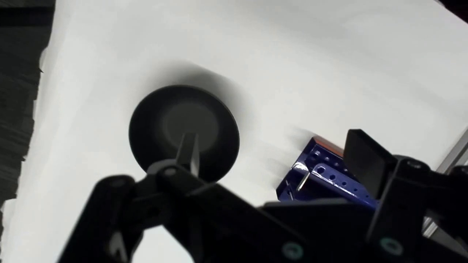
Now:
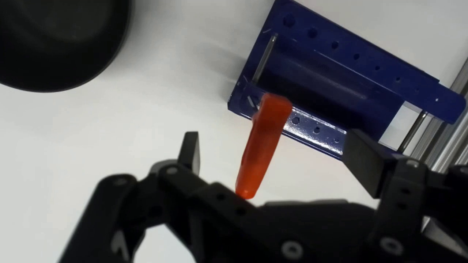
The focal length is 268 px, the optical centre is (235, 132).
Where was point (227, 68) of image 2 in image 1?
[278, 170]
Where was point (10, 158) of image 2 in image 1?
hidden
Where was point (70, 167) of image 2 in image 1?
hidden
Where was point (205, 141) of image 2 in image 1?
hidden
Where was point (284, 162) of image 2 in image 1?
hidden
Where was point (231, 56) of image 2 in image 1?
[281, 165]
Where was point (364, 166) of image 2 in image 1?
on the gripper
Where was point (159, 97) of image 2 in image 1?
[231, 184]
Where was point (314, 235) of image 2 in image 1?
on the gripper
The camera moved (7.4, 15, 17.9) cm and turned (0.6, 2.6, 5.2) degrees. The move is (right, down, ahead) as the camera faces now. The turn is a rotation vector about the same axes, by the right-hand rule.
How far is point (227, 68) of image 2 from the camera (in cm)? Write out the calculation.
Same point in image 1: (278, 170)
Lens distortion: small
With the camera's turn undone = (278, 170) rotated by (-0.6, -2.6, -5.2) degrees = (269, 169)
Disparity in y = 169 − 68 = 101 px
Pixels from centre = 169 − 132 = 37 px
Depth = (focal length × move down − pixels from centre × move ahead) ÷ disparity = (268 × 15 − 37 × 17.9) ÷ 101 = (4020 − 662.3) ÷ 101 = 3357.7 ÷ 101 = 33.2 cm
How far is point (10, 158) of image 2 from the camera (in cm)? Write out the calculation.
Same point in image 1: hidden, so can't triangulate
Depth by eye ≈ 35.3 cm
